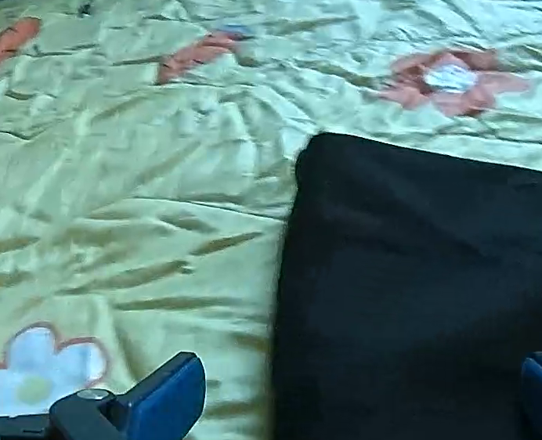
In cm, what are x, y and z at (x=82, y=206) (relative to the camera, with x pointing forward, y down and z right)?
(29.9, -0.7, -10.0)

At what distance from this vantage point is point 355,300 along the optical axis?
18.5 cm

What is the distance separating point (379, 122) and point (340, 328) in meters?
0.167

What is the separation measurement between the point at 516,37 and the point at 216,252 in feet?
0.936

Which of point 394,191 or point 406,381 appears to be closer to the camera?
point 406,381

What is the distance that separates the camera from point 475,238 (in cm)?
19.1

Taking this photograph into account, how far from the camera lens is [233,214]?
270 millimetres

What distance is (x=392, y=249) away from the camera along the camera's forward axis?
19.6 cm

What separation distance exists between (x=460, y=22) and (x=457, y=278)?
308mm

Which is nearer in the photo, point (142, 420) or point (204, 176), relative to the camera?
point (142, 420)

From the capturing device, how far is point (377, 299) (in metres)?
0.183

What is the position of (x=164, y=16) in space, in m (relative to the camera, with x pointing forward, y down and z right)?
(0.535, -0.194, -0.107)

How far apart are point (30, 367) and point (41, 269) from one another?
0.059 metres

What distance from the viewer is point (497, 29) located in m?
0.402

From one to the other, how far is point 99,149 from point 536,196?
0.822ft

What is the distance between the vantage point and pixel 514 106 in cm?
31.1

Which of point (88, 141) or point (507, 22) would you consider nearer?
point (88, 141)

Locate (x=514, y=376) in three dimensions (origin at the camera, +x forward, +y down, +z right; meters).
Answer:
(0.150, 0.044, 0.067)

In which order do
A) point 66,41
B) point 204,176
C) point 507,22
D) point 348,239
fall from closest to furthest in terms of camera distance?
1. point 348,239
2. point 204,176
3. point 507,22
4. point 66,41

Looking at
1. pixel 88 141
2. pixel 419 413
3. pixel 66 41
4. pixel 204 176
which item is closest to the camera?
pixel 419 413

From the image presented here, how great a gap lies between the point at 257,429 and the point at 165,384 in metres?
0.068

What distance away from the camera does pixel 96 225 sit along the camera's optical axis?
0.280 m

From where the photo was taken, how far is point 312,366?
0.564 feet
